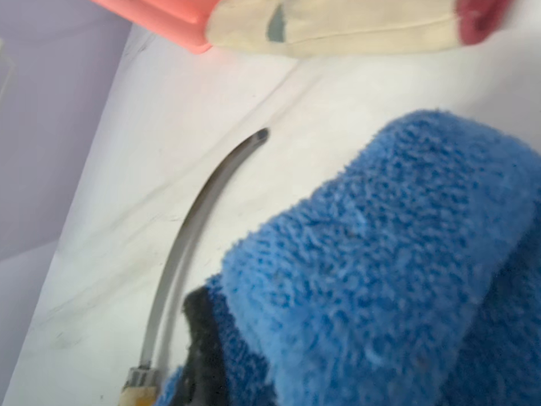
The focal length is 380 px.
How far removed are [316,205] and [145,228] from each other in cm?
31.1

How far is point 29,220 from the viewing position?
655 mm

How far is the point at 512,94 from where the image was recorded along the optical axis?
0.386 feet

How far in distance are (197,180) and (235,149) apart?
0.188ft

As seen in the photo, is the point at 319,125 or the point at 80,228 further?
the point at 80,228

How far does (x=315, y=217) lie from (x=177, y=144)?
301mm

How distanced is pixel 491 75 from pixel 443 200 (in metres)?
0.088

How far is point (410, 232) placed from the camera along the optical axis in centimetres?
6.6

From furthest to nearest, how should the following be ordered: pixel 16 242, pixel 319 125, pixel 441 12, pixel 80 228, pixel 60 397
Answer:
pixel 16 242, pixel 80 228, pixel 60 397, pixel 319 125, pixel 441 12

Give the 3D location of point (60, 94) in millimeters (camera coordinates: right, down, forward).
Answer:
(-314, -160, 644)

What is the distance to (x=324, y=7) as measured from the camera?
19.0 cm

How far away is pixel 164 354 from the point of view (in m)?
0.278

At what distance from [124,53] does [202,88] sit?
1.151 ft

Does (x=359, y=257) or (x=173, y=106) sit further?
(x=173, y=106)

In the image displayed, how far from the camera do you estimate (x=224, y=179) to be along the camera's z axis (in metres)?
0.266

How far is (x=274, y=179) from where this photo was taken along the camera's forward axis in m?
0.224

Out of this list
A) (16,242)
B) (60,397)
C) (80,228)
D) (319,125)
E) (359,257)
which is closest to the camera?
(359,257)

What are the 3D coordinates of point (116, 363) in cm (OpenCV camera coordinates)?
(-11.5, 11.3, 34.3)

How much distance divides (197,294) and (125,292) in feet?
0.940

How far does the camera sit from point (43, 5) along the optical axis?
614 mm

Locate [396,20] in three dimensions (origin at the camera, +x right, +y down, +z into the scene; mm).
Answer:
(53, -72, 148)

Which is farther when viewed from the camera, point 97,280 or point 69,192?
point 69,192

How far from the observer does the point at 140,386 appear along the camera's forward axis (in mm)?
267
